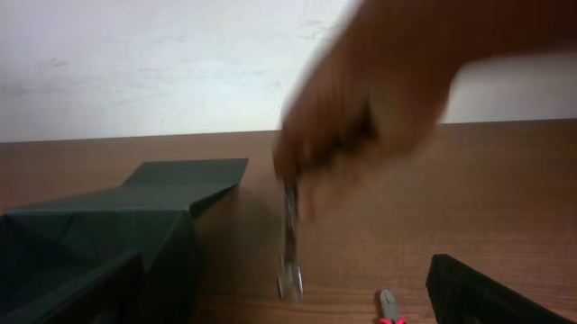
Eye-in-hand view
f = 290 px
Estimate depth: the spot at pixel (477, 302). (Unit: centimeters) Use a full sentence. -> The distance from the camera to the spot at pixel (477, 302) is 7.1 cm.
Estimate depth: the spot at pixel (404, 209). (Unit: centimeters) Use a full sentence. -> The distance from the camera to the spot at pixel (404, 209) is 39.4 cm.
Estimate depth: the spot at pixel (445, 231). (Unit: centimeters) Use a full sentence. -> The distance from the camera to the spot at pixel (445, 231) is 35.4 cm.
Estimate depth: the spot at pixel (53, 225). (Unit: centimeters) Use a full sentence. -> The distance from the camera to the spot at pixel (53, 225) is 31.7 cm.
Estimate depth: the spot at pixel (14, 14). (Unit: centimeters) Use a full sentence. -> The distance from the camera to the spot at pixel (14, 14) is 57.3 cm.
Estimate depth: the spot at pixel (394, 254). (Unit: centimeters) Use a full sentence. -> The distance from the camera to the spot at pixel (394, 254) is 33.3 cm.
